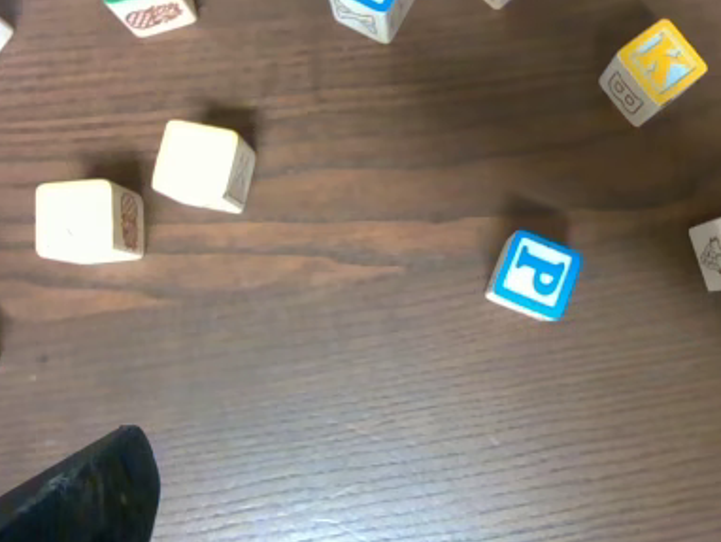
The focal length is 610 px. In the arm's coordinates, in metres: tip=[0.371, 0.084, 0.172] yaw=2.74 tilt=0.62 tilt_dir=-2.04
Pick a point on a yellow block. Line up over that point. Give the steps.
Yellow block: pixel (667, 67)
Spot straight below the gripper: (437, 401)
Gap right in the image ≈ 0.099 m
Gap up in the image ≈ 0.144 m
Image right, in the arm's axes = (cos(yaw), sin(yaw)) = (cos(2.74), sin(2.74)) = (-0.920, 0.391)
Image up, in the arm's axes = (-sin(yaw), cos(yaw)) = (-0.391, -0.920)
Move = gap right · image right + gap up · image up = 0.099 · (-0.920, 0.391) + 0.144 · (-0.391, -0.920) = (-0.147, -0.094) m
Goal = tip + move = (0.371, 0.084) + (-0.147, -0.094) = (0.224, -0.010) m
Length of the move = √((-0.147)² + (-0.094)²) = 0.174 m
Lined up already (within 0.02 m)? 0.174 ≥ 0.02, so no
